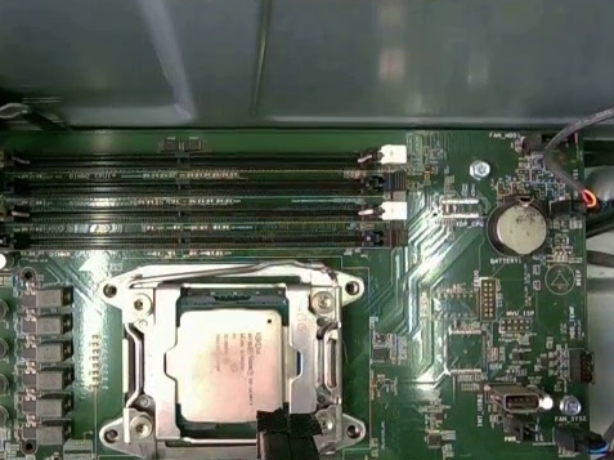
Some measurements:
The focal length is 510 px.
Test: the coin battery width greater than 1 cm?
yes
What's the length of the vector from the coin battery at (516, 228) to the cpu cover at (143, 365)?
15.3 cm
